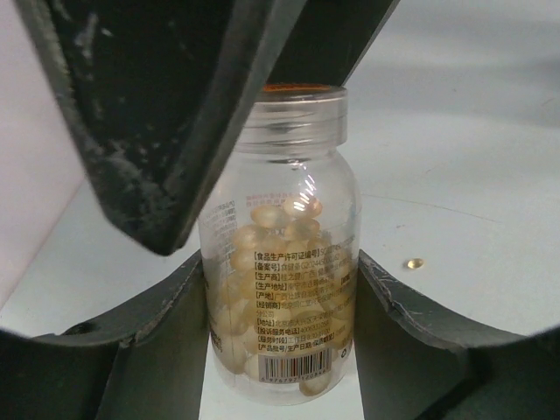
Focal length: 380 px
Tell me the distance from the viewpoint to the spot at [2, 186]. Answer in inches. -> It's about 20.9in away.
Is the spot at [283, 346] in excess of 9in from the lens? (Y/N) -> N
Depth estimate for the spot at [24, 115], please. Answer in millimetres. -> Depth: 539mm.
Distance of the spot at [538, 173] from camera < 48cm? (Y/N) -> Y
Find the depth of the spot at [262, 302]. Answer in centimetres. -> The depth is 10.4cm.
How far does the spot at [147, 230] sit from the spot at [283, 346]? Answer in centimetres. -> Approximately 6.5cm.
